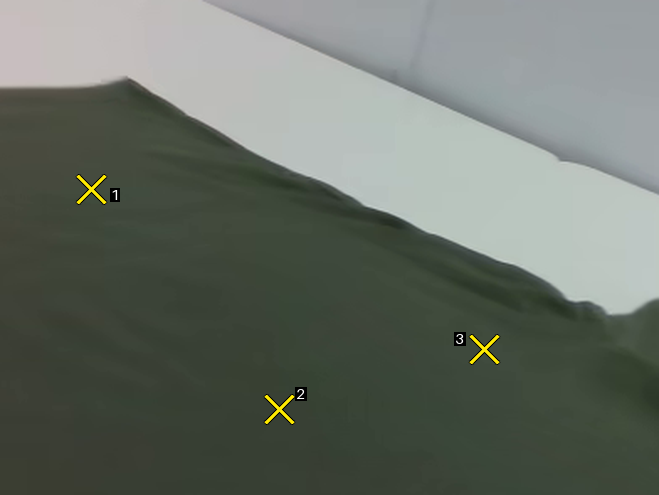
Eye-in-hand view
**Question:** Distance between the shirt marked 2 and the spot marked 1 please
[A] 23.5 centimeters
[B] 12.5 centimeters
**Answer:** [A] 23.5 centimeters

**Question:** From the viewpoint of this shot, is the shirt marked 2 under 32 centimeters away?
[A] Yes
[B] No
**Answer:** [B] No

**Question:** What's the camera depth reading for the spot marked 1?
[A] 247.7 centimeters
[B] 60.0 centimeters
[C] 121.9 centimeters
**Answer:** [B] 60.0 centimeters

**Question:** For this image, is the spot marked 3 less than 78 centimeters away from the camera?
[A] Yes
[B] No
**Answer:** [A] Yes

